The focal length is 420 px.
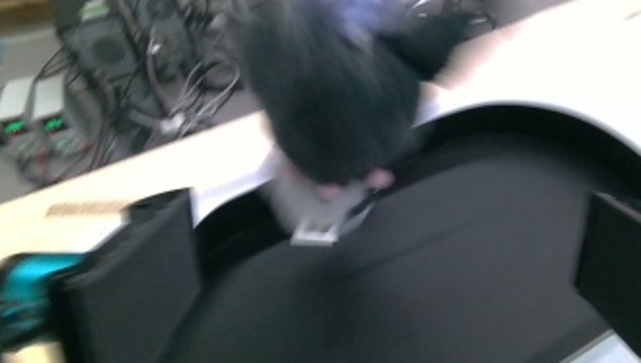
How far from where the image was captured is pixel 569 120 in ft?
0.881

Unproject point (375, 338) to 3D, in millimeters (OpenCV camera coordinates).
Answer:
(28, 80, 212)

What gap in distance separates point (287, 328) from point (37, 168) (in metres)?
1.399

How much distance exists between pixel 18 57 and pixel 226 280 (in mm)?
2065

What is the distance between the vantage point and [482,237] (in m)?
0.247

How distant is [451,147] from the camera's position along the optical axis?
11.51 inches

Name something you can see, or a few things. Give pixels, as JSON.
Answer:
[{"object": "fuzzy dark plush toy", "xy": [338, 100]}]

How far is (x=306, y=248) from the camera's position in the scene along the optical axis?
9.96 inches

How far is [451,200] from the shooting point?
0.877 feet

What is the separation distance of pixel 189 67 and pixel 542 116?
4.790ft

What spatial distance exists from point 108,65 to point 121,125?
0.590 feet

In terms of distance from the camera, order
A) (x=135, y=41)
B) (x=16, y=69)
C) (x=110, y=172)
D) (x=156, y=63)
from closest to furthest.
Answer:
(x=110, y=172), (x=135, y=41), (x=156, y=63), (x=16, y=69)

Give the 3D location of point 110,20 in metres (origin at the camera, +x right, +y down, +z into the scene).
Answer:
(-0.568, -0.435, 1.180)

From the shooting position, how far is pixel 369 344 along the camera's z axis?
21.1cm

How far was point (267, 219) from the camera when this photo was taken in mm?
263

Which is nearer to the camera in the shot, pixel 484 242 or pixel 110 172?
pixel 484 242

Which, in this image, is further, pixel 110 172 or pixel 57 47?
pixel 57 47

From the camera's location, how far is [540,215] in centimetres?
25.2
